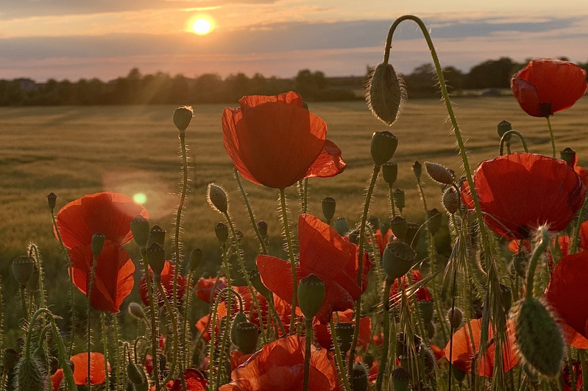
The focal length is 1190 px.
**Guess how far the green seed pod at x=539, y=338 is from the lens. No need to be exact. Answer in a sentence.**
The green seed pod at x=539, y=338 has a depth from the camera of 0.36 m.

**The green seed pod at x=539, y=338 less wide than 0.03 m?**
Yes.

